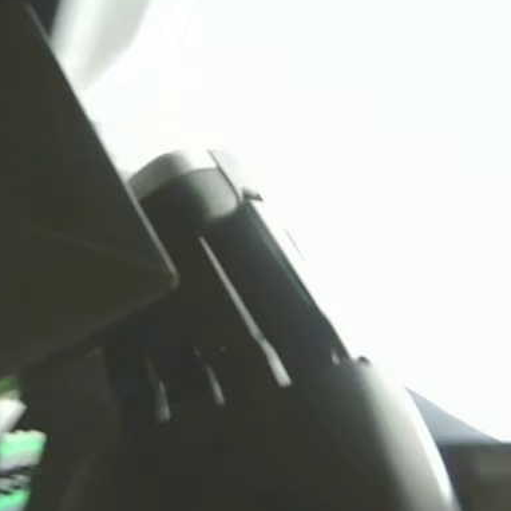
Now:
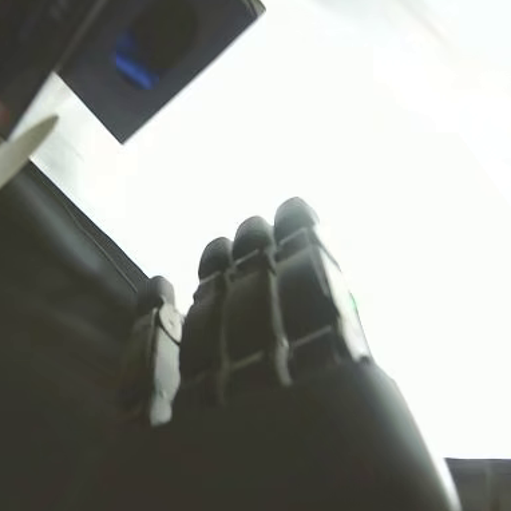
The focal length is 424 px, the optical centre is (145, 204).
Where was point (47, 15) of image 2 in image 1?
out of view
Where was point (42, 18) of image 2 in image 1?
out of view
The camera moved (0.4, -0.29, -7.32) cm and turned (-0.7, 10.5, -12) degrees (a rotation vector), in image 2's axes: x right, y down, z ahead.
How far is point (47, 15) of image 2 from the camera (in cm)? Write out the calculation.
Same point in image 1: out of view, so can't triangulate
Depth by eye: about 19.5 cm
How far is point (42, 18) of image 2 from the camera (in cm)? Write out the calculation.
Same point in image 1: out of view, so can't triangulate
Depth by eye: about 19.7 cm
